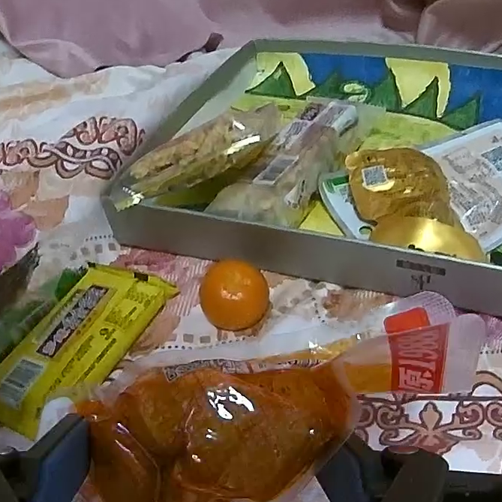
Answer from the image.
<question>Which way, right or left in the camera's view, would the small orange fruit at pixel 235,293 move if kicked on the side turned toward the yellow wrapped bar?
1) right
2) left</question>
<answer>1</answer>
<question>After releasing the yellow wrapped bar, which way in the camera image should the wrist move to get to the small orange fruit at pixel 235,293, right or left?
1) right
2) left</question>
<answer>1</answer>
